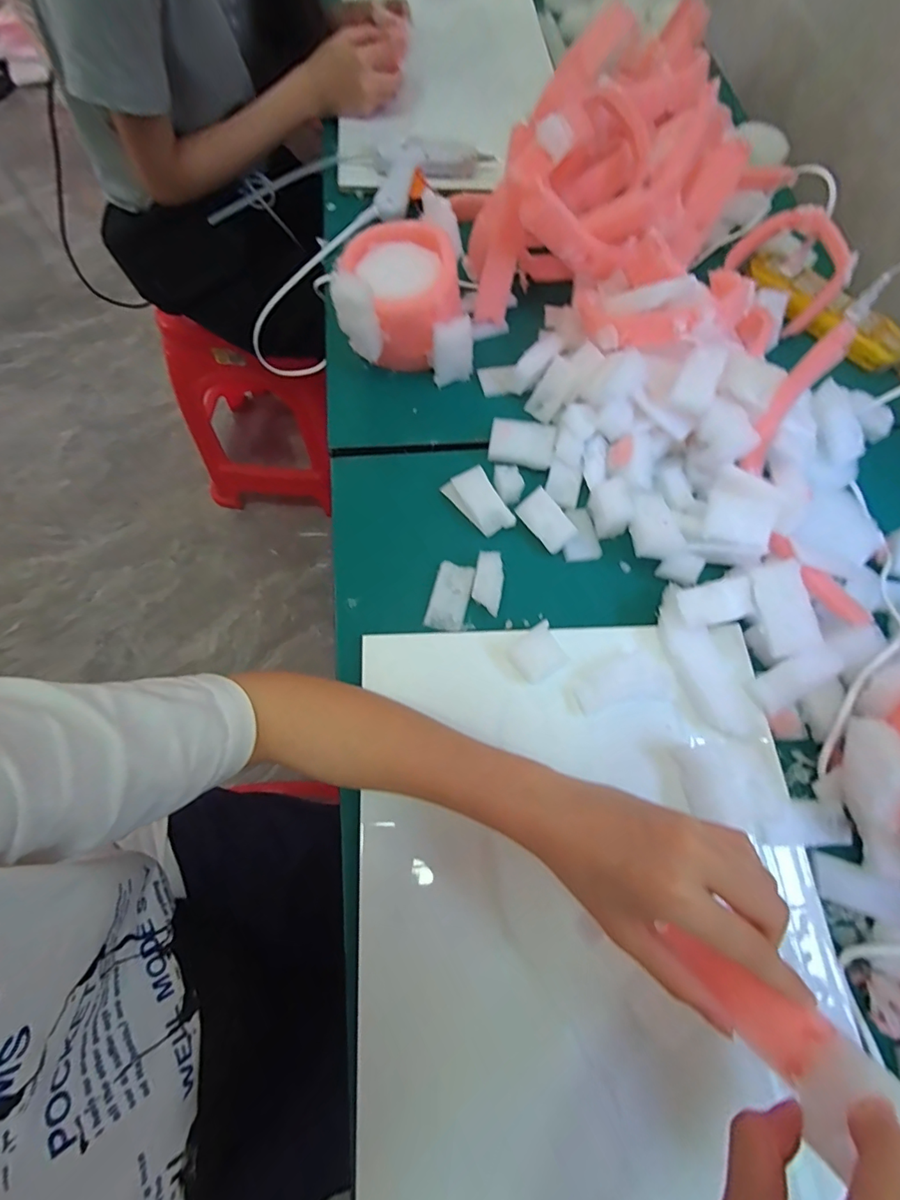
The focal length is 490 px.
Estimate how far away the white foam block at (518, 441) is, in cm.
44.0
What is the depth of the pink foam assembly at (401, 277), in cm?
44.7
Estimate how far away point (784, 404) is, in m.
0.374
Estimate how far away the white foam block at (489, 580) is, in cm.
39.0
